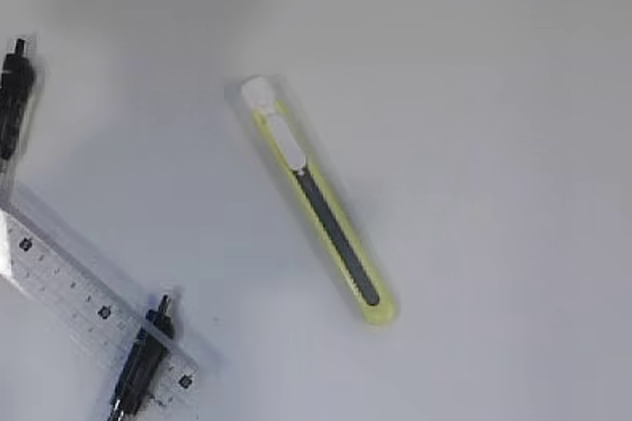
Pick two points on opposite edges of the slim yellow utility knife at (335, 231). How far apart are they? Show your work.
True size ≈ 12.8 cm
Edges: (250, 79), (386, 321)
Size in pixels = √((386 - 250)² + (321 - 79)²) = 278 px
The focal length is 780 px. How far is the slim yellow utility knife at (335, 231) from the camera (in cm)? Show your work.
Distance = focal length · true size / size in pixels = 780 · 12.8 / 278 = 35.9 cm
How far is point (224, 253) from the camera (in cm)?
37.1
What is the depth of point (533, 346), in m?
0.35
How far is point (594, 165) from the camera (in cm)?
35.5
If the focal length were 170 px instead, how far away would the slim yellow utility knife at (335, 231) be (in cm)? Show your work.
Distance = focal length · true size / size in pixels = 170 · 12.8 / 278 = 7.8 cm
